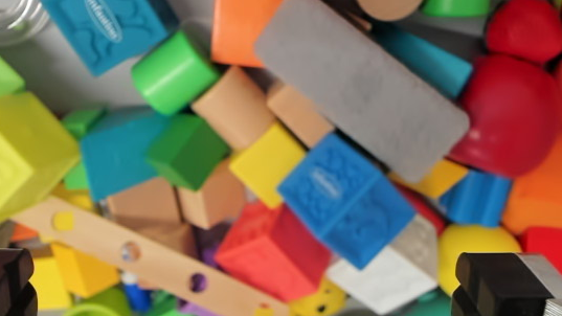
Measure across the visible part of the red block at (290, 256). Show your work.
Actual size ≈ 7.4 cm
Endpoints: (231, 227), (324, 273)
Size in the image = √((324 - 231)² + (273 - 227)²) = 104 px
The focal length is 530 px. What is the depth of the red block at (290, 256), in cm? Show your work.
Depth = focal length · actual size / size in the image = 530 · 7.4 / 104 = 37.7 cm
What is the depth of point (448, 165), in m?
0.35
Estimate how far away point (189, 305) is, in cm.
37.1
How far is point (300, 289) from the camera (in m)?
0.35
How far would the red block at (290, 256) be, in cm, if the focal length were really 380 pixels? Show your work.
Depth = focal length · actual size / size in the image = 380 · 7.4 / 104 = 27.0 cm
